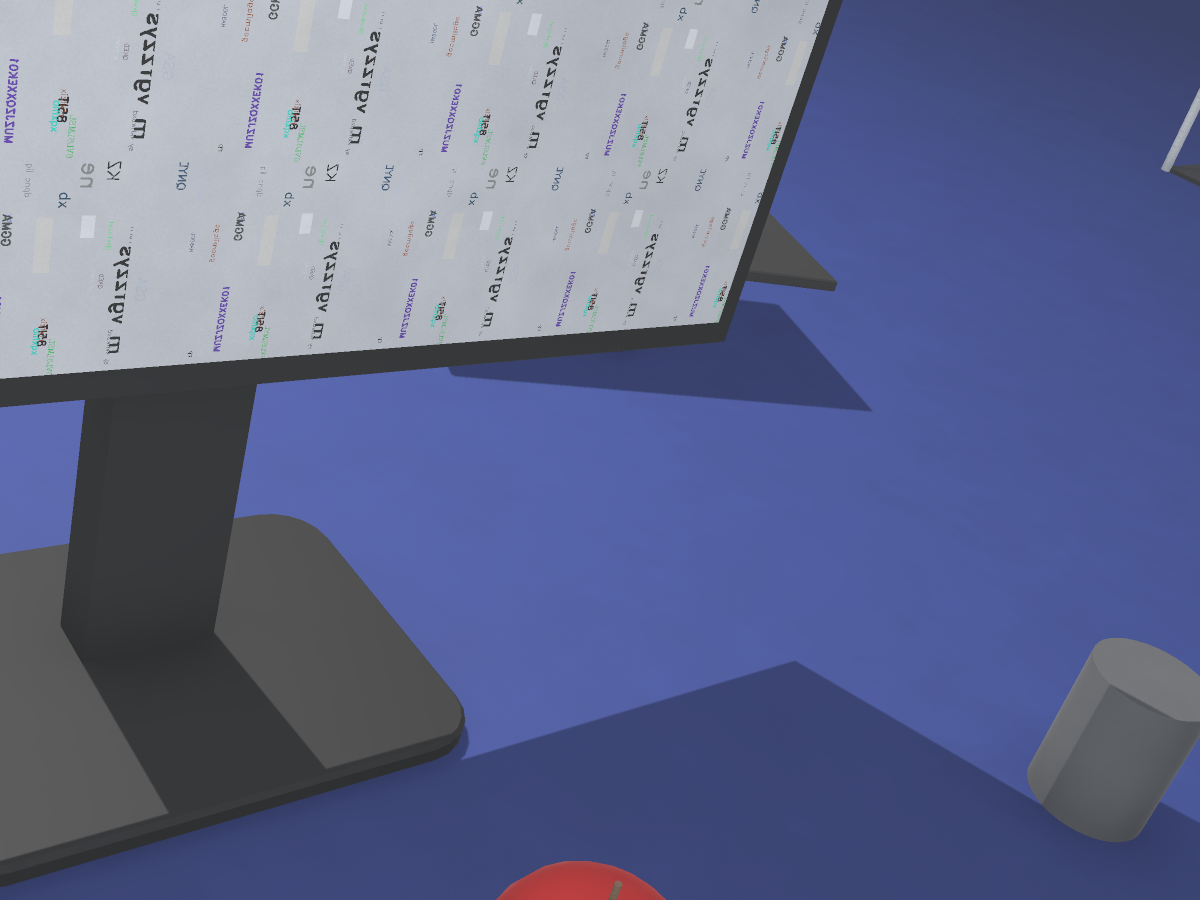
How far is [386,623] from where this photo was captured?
0.641 metres

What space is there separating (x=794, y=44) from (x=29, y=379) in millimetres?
333

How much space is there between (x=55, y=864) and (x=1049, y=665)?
520 millimetres

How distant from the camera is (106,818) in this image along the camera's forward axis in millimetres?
505

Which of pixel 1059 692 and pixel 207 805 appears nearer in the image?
pixel 207 805

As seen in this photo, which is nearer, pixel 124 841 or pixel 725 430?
pixel 124 841

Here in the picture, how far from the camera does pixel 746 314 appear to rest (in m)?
1.099

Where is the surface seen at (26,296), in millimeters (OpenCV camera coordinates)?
(-183, -49, 458)

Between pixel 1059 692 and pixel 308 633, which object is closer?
pixel 308 633

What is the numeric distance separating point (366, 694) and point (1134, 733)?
1.102 feet

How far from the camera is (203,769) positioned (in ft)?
1.763

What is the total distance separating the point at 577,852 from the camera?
56.6 centimetres

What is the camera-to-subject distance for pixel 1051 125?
6.590 ft

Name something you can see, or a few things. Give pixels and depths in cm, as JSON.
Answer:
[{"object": "cylinder", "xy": [1117, 740], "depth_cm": 63.9}]

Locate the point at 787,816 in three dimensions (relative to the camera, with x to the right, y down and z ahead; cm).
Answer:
(8.1, 15.8, 61.8)

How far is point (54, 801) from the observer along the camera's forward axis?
0.506 meters

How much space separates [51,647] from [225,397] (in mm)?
129

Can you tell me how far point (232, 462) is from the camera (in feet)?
1.830
